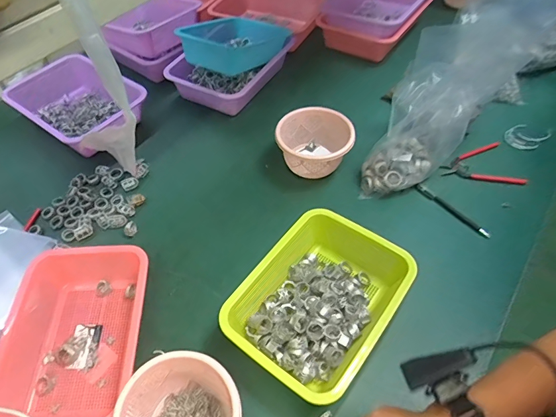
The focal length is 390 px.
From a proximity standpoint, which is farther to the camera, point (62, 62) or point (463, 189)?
point (62, 62)

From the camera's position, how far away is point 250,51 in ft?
3.049

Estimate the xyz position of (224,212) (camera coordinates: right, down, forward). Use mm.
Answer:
(-107, 8, 771)

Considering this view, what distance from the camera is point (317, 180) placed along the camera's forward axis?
0.785m

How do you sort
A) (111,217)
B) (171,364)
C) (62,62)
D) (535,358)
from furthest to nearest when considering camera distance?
(62,62) > (111,217) > (171,364) > (535,358)

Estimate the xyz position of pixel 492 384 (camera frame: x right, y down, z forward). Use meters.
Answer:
(0.196, 0.163, 0.381)

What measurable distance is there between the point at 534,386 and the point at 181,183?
2.054 feet

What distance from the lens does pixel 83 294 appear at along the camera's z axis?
62.6cm

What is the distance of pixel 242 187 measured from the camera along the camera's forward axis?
2.579 feet

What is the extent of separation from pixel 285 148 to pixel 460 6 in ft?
2.755

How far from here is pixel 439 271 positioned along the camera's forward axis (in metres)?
0.740

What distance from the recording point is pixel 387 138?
73.5 cm

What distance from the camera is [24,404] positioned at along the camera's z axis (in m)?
0.519

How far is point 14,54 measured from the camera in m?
0.303

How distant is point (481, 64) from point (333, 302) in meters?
0.680

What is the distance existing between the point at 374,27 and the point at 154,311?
0.816 meters

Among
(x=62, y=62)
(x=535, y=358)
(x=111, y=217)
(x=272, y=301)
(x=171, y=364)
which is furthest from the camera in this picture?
(x=62, y=62)

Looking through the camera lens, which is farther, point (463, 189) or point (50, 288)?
point (463, 189)

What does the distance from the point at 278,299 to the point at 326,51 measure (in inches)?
28.99

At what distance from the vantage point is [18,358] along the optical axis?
53.9cm

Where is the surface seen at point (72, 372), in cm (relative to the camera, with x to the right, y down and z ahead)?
(-30.4, 24.2, 55.3)

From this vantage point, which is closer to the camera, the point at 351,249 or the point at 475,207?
the point at 351,249

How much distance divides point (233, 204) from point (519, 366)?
528 millimetres
